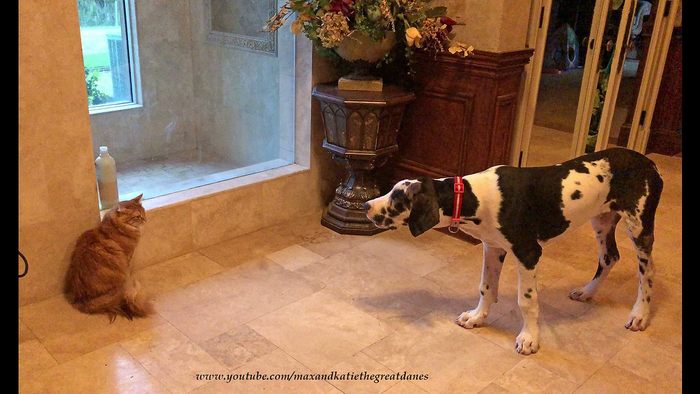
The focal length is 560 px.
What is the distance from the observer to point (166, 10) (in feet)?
11.4

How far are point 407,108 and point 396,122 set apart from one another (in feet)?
0.69

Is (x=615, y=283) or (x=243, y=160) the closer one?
(x=615, y=283)

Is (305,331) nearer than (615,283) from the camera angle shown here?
Yes

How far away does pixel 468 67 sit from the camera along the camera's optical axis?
10.00 ft

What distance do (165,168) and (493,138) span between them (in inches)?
74.7

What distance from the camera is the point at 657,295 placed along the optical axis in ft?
9.00

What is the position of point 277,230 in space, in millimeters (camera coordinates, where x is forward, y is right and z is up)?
(3336, -429, -199)

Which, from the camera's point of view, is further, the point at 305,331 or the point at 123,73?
the point at 123,73

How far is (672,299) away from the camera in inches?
107

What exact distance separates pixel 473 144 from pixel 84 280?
2.08m

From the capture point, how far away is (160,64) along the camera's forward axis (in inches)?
140

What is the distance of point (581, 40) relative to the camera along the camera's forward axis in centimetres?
379

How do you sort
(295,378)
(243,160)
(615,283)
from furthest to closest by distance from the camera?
(243,160) → (615,283) → (295,378)

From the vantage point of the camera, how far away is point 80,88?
2.39m

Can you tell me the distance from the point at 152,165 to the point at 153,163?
1.3 inches

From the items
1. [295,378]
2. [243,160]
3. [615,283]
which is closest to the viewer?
[295,378]

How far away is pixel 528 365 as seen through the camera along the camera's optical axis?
7.28 ft

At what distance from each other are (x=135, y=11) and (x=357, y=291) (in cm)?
213

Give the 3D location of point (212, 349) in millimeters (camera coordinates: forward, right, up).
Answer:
(2246, -549, -608)

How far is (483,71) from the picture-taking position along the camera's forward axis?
3.00 metres

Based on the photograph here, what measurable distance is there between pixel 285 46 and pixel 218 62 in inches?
21.3

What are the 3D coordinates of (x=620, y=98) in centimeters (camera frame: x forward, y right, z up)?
(527, 254, 92)
